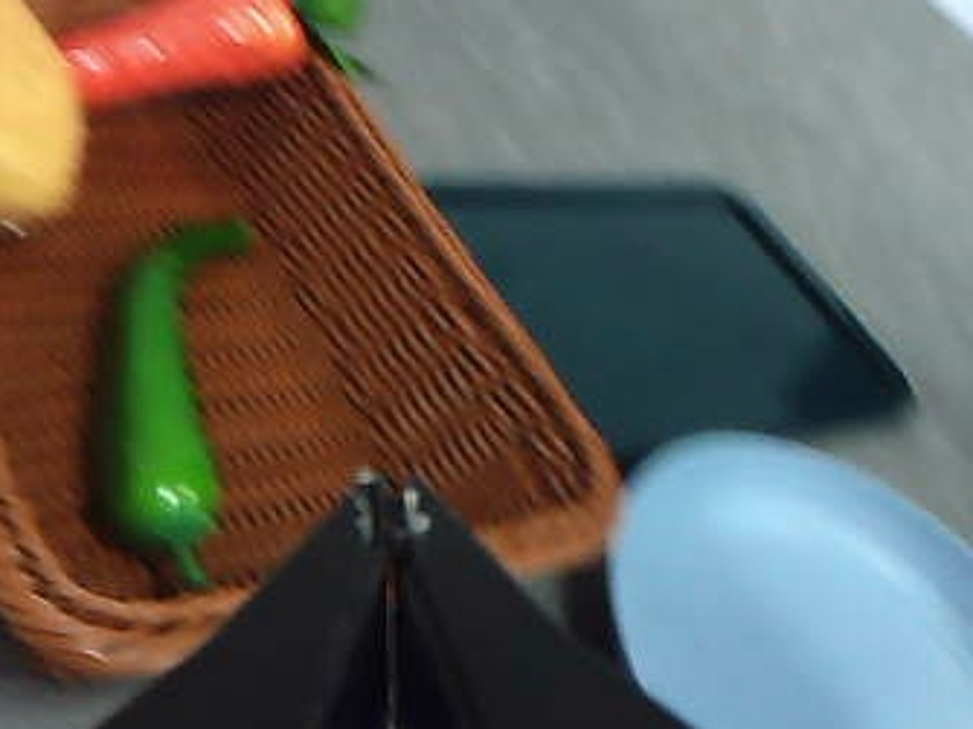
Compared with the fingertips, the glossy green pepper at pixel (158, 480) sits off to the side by 6 centimeters to the left.
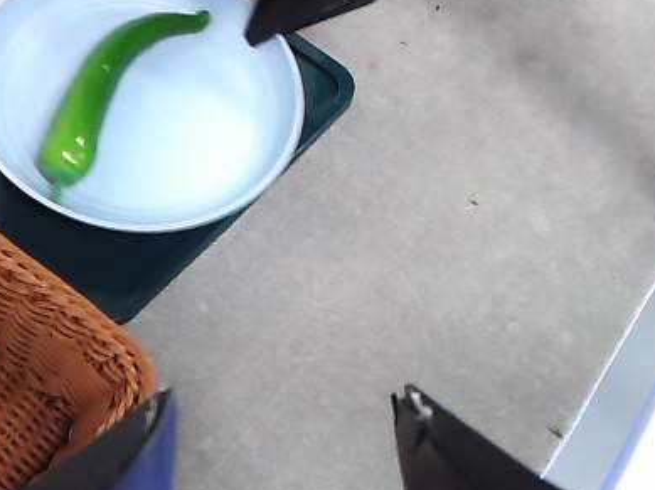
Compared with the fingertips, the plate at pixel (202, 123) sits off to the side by 6 centimeters to the left.
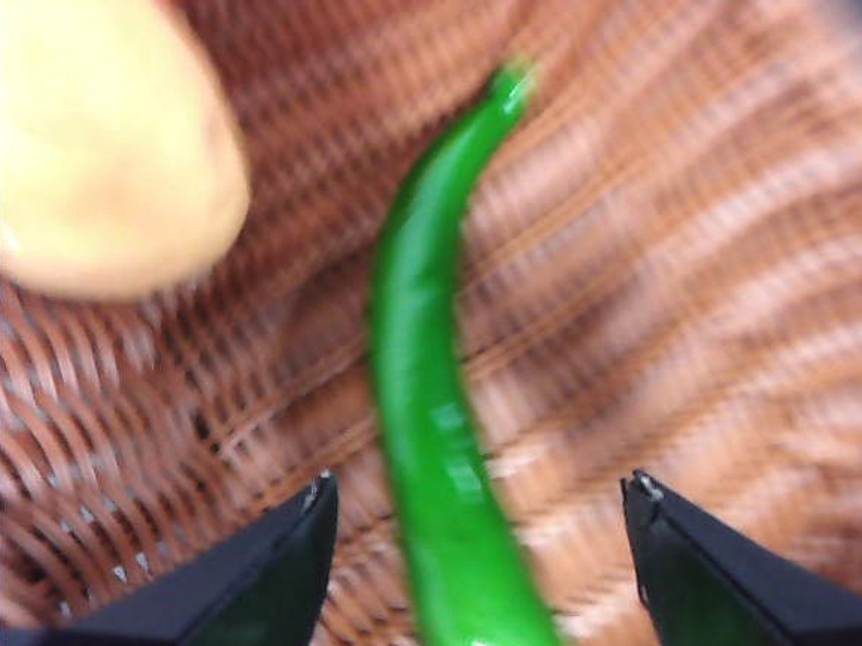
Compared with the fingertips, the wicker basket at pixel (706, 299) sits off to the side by 6 centimeters to the right.
